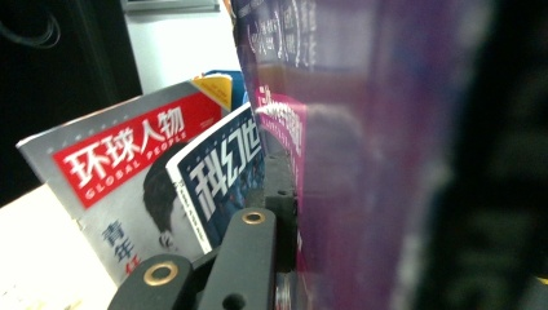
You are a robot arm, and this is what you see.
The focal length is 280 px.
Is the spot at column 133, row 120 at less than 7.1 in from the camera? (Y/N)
N
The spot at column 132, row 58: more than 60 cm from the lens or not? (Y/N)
Y
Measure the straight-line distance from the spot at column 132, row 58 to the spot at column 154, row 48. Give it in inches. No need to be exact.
6
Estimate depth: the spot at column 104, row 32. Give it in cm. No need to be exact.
145
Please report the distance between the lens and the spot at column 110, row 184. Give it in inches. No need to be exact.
9
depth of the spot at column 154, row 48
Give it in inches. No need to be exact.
64
